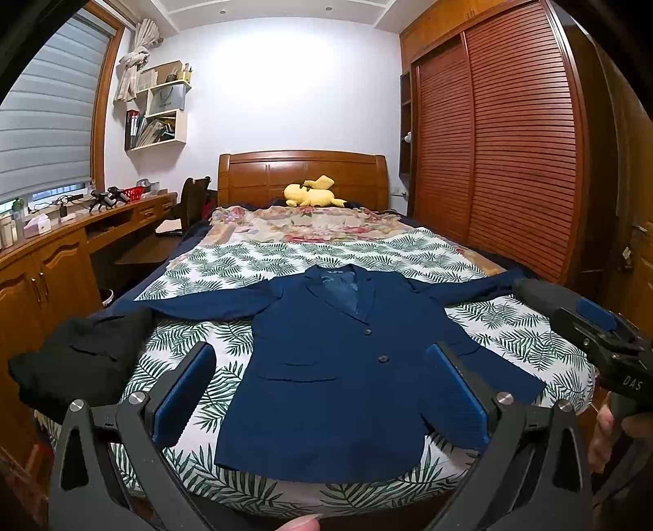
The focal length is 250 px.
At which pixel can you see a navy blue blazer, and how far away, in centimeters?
[335,368], 38.9 centimeters

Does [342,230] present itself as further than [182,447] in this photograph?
Yes

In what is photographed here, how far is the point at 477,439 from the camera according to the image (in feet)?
0.190

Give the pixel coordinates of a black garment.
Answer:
(82, 364)

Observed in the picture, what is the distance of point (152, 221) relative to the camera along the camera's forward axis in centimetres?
142.4

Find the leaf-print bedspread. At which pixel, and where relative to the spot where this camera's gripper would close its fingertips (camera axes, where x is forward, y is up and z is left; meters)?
[229,262], offset (0.724, 0.089, 0.326)

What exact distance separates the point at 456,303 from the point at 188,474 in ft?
2.271

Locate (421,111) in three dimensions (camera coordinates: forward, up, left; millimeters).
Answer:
(1428, 1184, -716)

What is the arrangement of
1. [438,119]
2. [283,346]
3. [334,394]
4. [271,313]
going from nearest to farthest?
[334,394], [283,346], [271,313], [438,119]

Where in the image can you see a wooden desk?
[61,245]

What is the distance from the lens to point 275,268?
2.658ft

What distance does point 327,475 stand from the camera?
210mm

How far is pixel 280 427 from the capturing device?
0.268 metres

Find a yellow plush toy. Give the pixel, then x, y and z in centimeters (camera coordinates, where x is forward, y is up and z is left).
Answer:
(312, 192), at (175.5, 60.9, 6.4)

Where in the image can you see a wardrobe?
(510, 143)

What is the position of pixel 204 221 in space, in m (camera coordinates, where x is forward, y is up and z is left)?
(1.445, 0.352, 0.734)

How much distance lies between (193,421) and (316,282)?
19.64 inches

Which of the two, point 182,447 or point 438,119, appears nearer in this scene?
point 182,447

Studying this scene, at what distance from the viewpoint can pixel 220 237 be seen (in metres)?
1.169

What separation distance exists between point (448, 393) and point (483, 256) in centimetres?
99.7

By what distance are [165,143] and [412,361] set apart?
2147mm

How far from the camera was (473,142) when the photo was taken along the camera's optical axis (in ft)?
3.269

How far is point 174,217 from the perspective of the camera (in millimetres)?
1635
